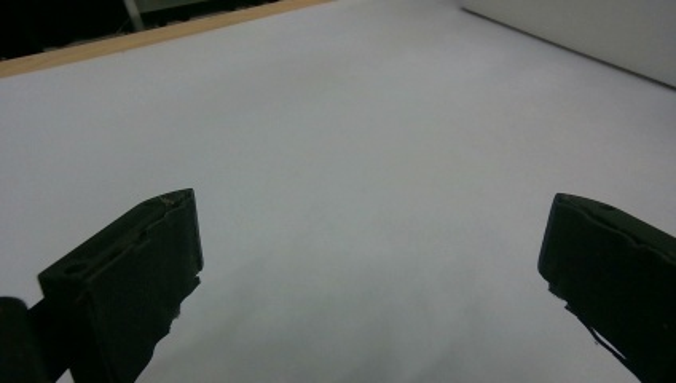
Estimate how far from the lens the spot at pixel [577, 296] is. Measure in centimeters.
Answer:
7.9 cm.
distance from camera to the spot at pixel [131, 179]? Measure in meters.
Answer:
0.214 m.
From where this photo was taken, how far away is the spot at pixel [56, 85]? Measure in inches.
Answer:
11.4 in.
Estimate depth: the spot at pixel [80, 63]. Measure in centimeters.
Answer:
32.0 cm.
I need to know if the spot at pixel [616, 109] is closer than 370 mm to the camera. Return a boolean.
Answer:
True
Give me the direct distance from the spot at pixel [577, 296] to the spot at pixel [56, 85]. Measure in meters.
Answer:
0.379 m.
